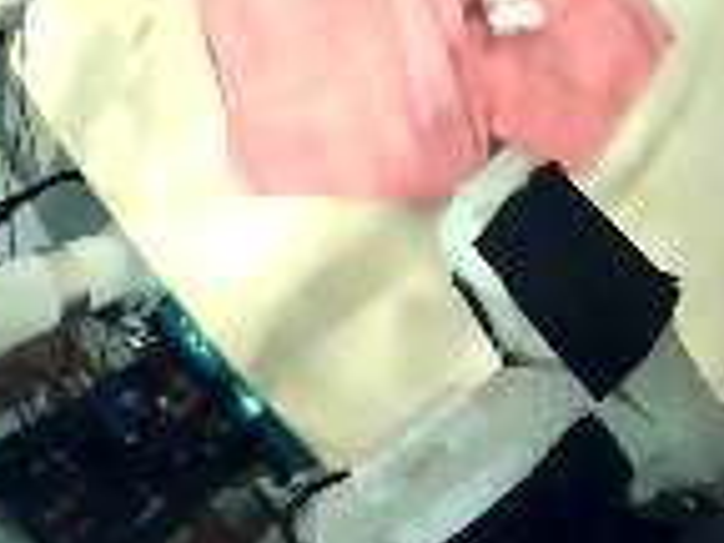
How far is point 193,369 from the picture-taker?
0.54 meters

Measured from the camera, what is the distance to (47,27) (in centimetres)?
34.3

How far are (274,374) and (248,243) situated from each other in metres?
0.15

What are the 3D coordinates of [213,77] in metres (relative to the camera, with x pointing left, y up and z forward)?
(0.140, 0.186, 0.318)

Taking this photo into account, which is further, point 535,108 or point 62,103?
point 62,103

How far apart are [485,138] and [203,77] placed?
0.884 feet

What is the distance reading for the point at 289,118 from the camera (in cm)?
28.4

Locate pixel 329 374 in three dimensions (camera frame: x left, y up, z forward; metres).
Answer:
(0.030, -0.107, 0.407)

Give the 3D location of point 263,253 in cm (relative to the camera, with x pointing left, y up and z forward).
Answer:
(9.6, 1.5, 37.6)

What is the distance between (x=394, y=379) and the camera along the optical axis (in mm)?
387

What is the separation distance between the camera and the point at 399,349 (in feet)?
1.22

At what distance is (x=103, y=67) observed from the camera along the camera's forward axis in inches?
13.52

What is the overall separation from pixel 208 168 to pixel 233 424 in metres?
0.40

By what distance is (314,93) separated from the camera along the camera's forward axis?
275 mm

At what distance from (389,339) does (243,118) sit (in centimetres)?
23.9

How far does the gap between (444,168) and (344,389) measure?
24.9 centimetres

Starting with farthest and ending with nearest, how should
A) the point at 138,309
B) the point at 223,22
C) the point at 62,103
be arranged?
1. the point at 138,309
2. the point at 62,103
3. the point at 223,22

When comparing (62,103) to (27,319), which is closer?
(27,319)

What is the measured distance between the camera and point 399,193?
0.30 m

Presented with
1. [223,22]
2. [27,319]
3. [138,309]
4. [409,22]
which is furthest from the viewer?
[138,309]

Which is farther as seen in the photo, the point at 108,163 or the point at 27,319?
the point at 108,163

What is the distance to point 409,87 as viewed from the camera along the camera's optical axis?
23.6 cm

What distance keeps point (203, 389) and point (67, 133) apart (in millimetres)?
429
